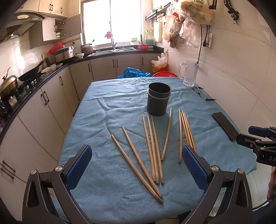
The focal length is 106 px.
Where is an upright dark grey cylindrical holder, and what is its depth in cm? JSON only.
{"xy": [159, 98], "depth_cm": 33.0}
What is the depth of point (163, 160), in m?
0.252
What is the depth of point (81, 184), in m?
0.191
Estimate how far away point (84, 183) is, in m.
0.195
